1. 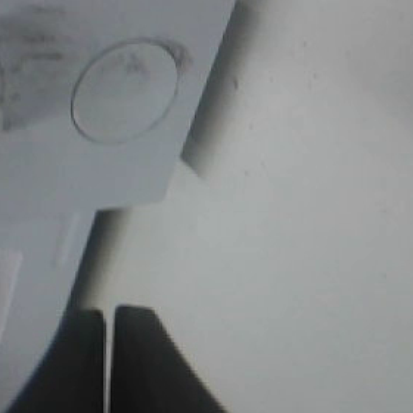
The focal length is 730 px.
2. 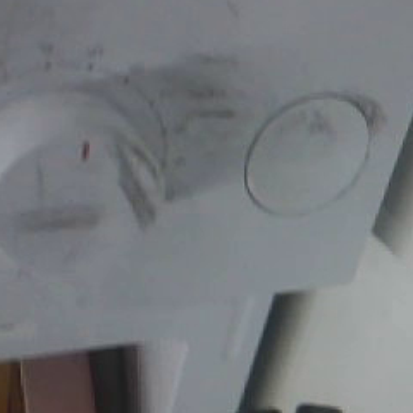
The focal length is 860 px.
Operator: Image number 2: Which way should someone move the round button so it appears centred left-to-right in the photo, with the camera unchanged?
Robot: left
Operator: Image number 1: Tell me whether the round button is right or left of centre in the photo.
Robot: left
